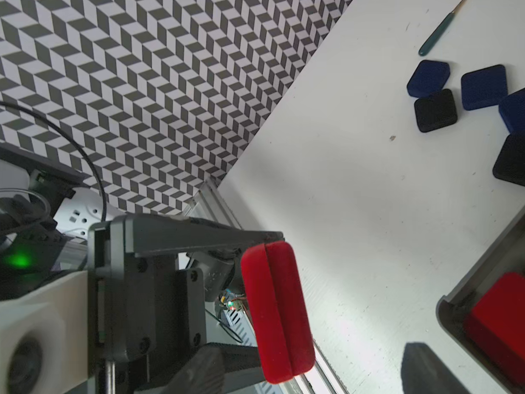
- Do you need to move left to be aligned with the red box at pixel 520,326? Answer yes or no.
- no
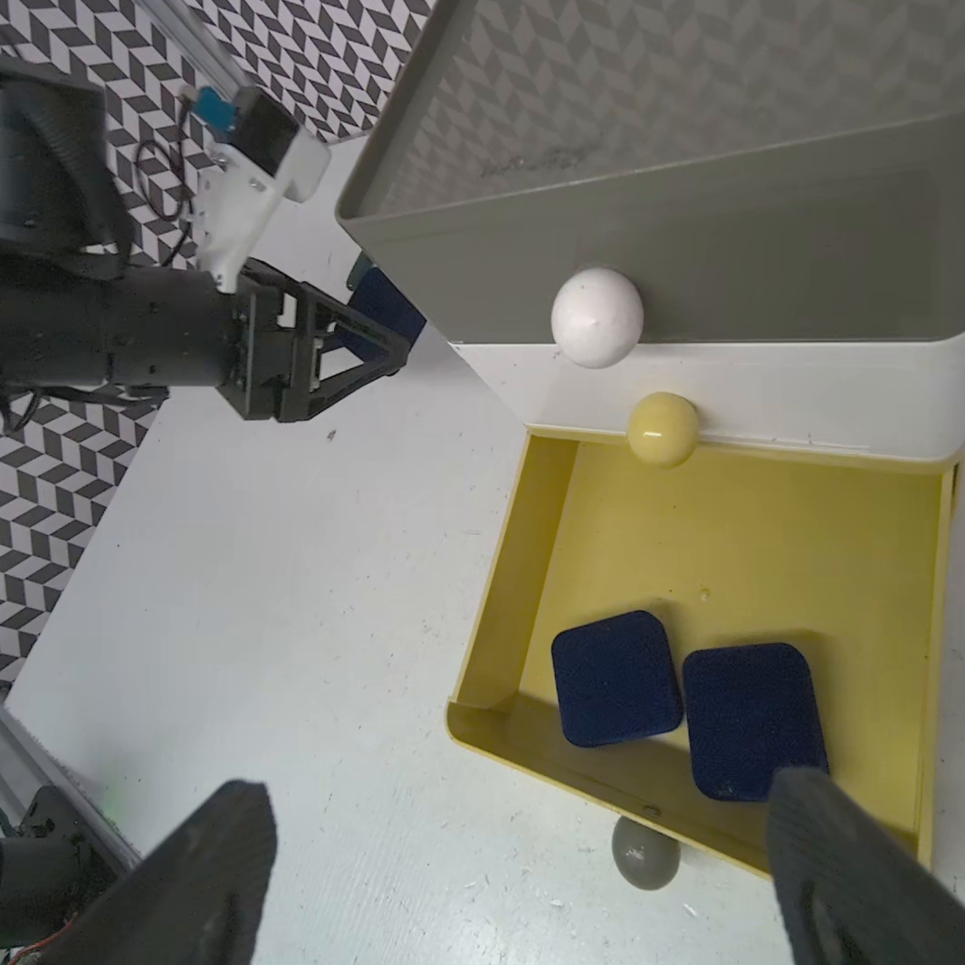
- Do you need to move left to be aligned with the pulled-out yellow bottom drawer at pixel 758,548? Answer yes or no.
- no
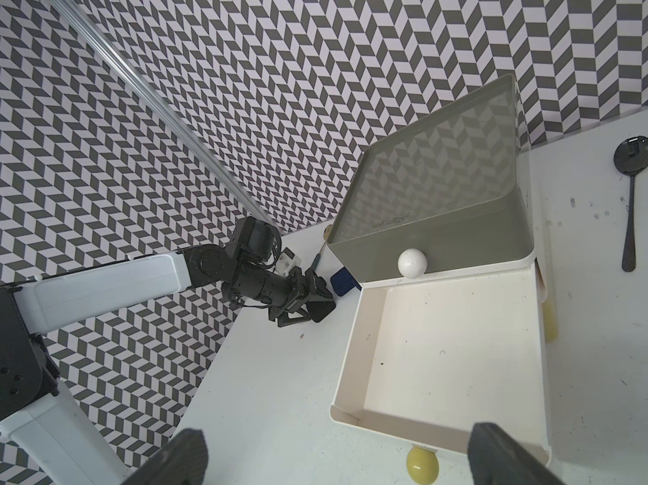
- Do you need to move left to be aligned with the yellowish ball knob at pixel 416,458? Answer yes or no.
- no
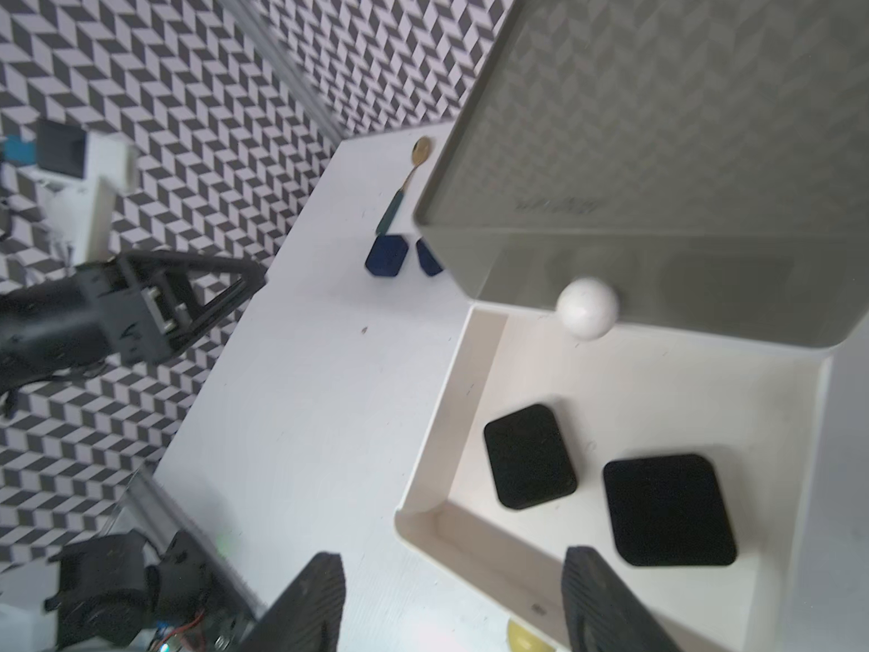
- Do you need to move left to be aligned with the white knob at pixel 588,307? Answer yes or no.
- no
